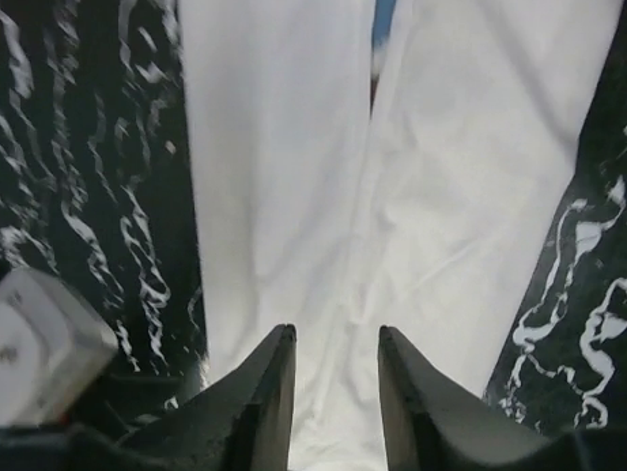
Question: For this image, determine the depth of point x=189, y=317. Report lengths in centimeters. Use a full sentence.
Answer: Relative to the camera, point x=189, y=317 sits at a depth of 43.2 centimeters.

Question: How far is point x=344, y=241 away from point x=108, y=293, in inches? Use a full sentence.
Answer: The straight-line distance between point x=344, y=241 and point x=108, y=293 is 9.1 inches.

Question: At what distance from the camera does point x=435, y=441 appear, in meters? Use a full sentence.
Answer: Relative to the camera, point x=435, y=441 sits at a depth of 0.070 meters.

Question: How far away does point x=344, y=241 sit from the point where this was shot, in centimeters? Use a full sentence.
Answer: Along the camera's viewing axis, point x=344, y=241 is 33.4 centimeters out.

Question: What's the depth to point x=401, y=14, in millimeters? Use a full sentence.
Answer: The depth of point x=401, y=14 is 273 millimeters.

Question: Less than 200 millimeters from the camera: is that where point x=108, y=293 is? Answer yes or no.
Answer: No.

